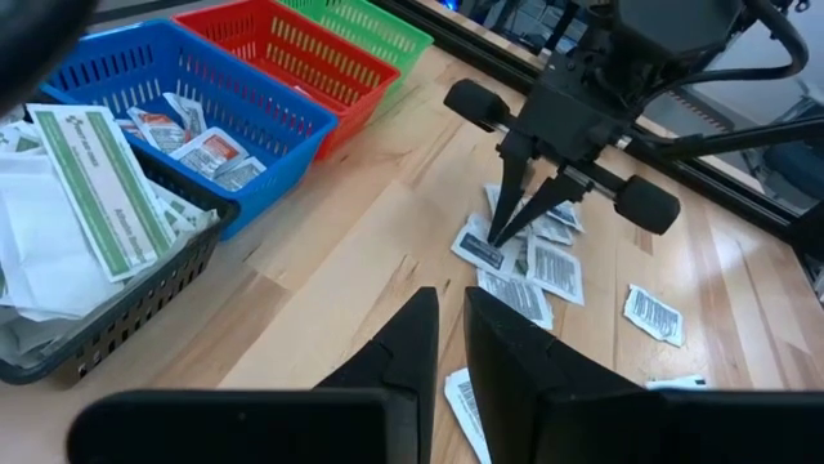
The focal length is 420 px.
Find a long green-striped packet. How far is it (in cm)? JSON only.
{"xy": [119, 210], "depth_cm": 19.7}
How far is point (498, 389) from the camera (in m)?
0.077
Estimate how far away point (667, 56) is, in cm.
20.8
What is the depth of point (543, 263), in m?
0.357
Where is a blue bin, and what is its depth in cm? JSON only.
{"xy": [135, 62], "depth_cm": 28.8}
